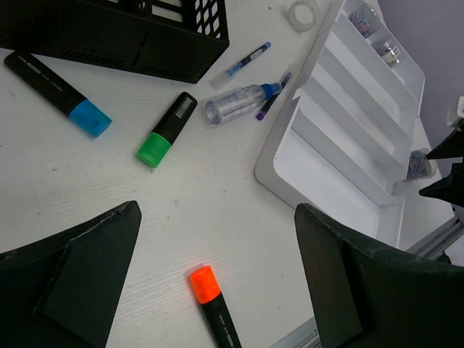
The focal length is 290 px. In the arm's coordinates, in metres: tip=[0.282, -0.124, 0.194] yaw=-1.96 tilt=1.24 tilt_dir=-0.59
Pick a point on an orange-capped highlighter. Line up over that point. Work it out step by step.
Orange-capped highlighter: at (206, 289)
Spot straight below the gripper: (135, 236)
Gap right in the image ≈ 0.078 m
Gap up in the image ≈ -0.054 m
Image right, in the arm's axes = (cos(yaw), sin(yaw)) = (cos(-1.96), sin(-1.96)) = (-0.379, -0.925)
Image up, in the arm's axes = (-sin(yaw), cos(yaw)) = (0.925, -0.379)
Move = gap right · image right + gap up · image up = 0.078 · (-0.379, -0.925) + (-0.054) · (0.925, -0.379) = (-0.080, -0.052) m
Goal = tip + move = (0.282, -0.124) + (-0.080, -0.052) = (0.202, -0.176) m
Distance to move = √((-0.080)² + (-0.052)²) = 0.095 m
Lined up before moving (within 0.02 m)? 0.095 ≥ 0.02, so no
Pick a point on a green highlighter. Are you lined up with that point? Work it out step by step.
Green highlighter: at (162, 138)
Spot straight below the gripper: (135, 236)
Gap right in the image ≈ 0.014 m
Gap up in the image ≈ 0.106 m
Image right, in the arm's axes = (cos(yaw), sin(yaw)) = (cos(-1.96), sin(-1.96)) = (-0.379, -0.925)
Image up, in the arm's axes = (-sin(yaw), cos(yaw)) = (0.925, -0.379)
Move = gap right · image right + gap up · image up = 0.014 · (-0.379, -0.925) + 0.106 · (0.925, -0.379) = (0.093, -0.053) m
Goal = tip + move = (0.282, -0.124) + (0.093, -0.053) = (0.375, -0.177) m
Distance to move = √(0.093² + (-0.053)²) = 0.107 m
Lined up (within 0.02 m)? 0.107 ≥ 0.02, so no
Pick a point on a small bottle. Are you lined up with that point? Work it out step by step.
Small bottle: at (221, 110)
Spot straight below the gripper: (135, 236)
Gap right in the image ≈ 0.080 m
Gap up in the image ≈ 0.153 m
Image right, in the arm's axes = (cos(yaw), sin(yaw)) = (cos(-1.96), sin(-1.96)) = (-0.379, -0.925)
Image up, in the arm's axes = (-sin(yaw), cos(yaw)) = (0.925, -0.379)
Move = gap right · image right + gap up · image up = 0.080 · (-0.379, -0.925) + 0.153 · (0.925, -0.379) = (0.111, -0.132) m
Goal = tip + move = (0.282, -0.124) + (0.111, -0.132) = (0.393, -0.256) m
Distance to move = √(0.111² + (-0.132)²) = 0.172 m
Lined up (within 0.02 m)? 0.172 ≥ 0.02, so no
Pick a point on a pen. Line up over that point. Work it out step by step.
Pen: at (52, 87)
Spot straight below the gripper: (135, 236)
Gap right in the image ≈ -0.098 m
Gap up in the image ≈ 0.134 m
Image right, in the arm's axes = (cos(yaw), sin(yaw)) = (cos(-1.96), sin(-1.96)) = (-0.379, -0.925)
Image up, in the arm's axes = (-sin(yaw), cos(yaw)) = (0.925, -0.379)
Move = gap right · image right + gap up · image up = -0.098 · (-0.379, -0.925) + 0.134 · (0.925, -0.379) = (0.161, 0.040) m
Goal = tip + move = (0.282, -0.124) + (0.161, 0.040) = (0.443, -0.084) m
Distance to move = √(0.161² + 0.040²) = 0.166 m
Lined up before moving (within 0.02 m)? 0.166 ≥ 0.02, so no
